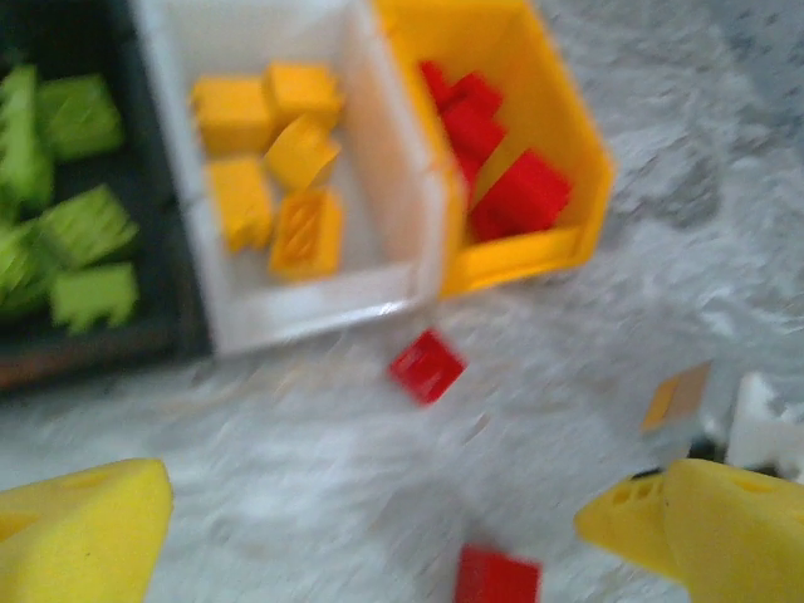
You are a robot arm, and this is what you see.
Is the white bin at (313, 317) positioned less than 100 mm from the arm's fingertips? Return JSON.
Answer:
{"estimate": false}
